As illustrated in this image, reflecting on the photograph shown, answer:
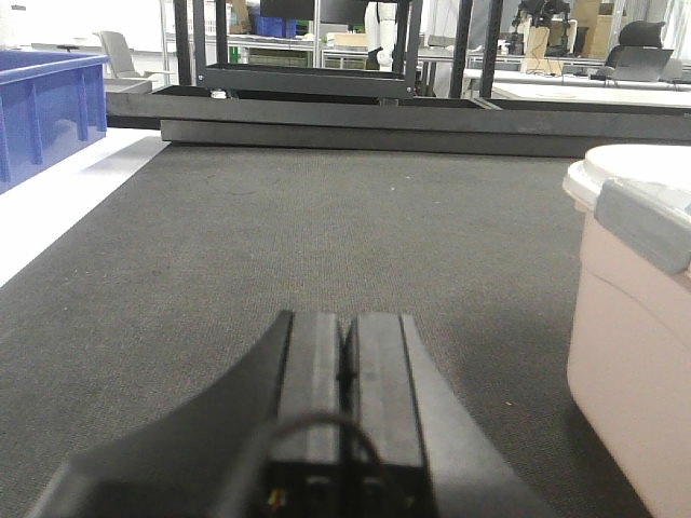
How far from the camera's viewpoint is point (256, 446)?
6.8 cm

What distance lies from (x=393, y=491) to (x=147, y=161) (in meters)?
0.890

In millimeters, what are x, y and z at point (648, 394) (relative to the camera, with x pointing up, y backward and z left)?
(-73, -245, -145)

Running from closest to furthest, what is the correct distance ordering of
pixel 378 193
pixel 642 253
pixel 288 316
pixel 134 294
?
pixel 288 316 → pixel 642 253 → pixel 134 294 → pixel 378 193

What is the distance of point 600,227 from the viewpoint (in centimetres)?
27.9

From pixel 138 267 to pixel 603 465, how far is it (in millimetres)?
401

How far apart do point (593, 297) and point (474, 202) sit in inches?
17.17

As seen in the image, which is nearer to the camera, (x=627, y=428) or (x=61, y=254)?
(x=627, y=428)

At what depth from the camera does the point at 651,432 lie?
9.54 inches

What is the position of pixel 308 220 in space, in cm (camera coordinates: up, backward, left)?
(1.7, -63.7, 2.8)

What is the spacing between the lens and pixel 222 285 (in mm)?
471

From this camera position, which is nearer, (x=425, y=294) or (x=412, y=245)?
(x=425, y=294)

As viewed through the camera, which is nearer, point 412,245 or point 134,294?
point 134,294

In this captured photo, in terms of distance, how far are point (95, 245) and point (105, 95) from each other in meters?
0.471

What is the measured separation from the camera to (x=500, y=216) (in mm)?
667

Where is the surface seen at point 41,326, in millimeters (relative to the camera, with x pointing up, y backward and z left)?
(-68, -398, 215)

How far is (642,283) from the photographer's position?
0.245 metres

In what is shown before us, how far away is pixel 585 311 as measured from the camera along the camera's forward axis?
304mm

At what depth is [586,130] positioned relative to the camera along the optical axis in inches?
37.55

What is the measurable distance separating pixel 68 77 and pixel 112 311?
533 millimetres

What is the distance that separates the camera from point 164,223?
2.014 ft

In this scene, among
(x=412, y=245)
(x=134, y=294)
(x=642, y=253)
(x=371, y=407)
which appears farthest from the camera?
(x=412, y=245)
